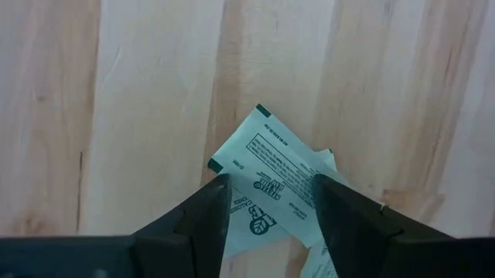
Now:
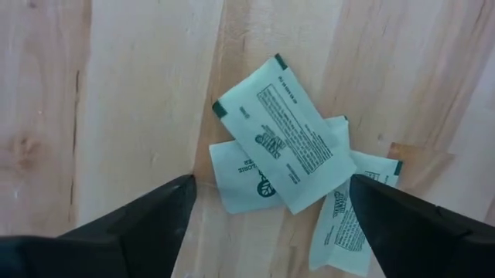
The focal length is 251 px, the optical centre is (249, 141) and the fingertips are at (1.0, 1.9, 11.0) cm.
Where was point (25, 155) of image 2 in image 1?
[31, 233]
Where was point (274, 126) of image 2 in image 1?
[269, 171]
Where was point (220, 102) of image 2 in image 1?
[213, 159]
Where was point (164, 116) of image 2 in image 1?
[163, 184]
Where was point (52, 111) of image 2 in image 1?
[57, 191]
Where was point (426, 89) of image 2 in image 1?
[410, 133]
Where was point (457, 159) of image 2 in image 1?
[446, 200]
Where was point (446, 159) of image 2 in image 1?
[437, 201]
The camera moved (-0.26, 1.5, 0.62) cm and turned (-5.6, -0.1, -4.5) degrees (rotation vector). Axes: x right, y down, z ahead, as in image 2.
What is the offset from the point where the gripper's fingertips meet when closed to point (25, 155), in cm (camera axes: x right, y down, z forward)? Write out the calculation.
Same point in image 1: (31, 233)
Lens distortion: small
Corrected for the turn = (31, 233) rotated by (5.6, 0.1, 4.5) degrees = (32, 189)
Shift in y = 189 - 155 = 34 px
Pixels from centre = 189 - 141 = 48 px
Depth = (focal length · move down - pixels from centre · move ahead) / shift = (251 · 1.5 - 48 · 0.62) / 34 = (376.5 - 29.76) / 34 = 346.74 / 34 = 10.2 cm
Right of the camera = (x - centre x) · depth / focal length = (25 - 249) · 10.2 / 251 = -9.1 cm
Down from the camera = (y - centre y) · depth / focal length = (155 - 141) · 10.2 / 251 = 0.6 cm
Offset = (right, down, depth) - fingertips = (-9.1, 0.6, 10.2) - (1.0, 1.9, 11.0) = (-10.1, -1.3, -0.8) cm
Between the fingers? no
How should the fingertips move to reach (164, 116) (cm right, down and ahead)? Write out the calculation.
Same point in image 1: (163, 184)
Lens distortion: small
Corrected for the turn = (163, 184) rotated by (5.6, 0.1, 4.5) degrees = (162, 152)
Shift in y = 152 - 116 = 36 px
Pixels from centre = 152 - 141 = 11 px
Depth = (focal length · move down - pixels from centre · move ahead) / shift = (251 · 1.5 - 11 · 0.62) / 36 = (376.5 - 6.82) / 36 = 369.68 / 36 = 10.3 cm
Right of the camera = (x - centre x) · depth / focal length = (164 - 249) · 10.3 / 251 = -3.5 cm
Down from the camera = (y - centre y) · depth / focal length = (116 - 141) · 10.3 / 251 = -1.0 cm
Offset = (right, down, depth) - fingertips = (-3.5, -1.0, 10.3) - (1.0, 1.9, 11.0) = (-4.5, -2.9, -0.7) cm
Between the fingers? no
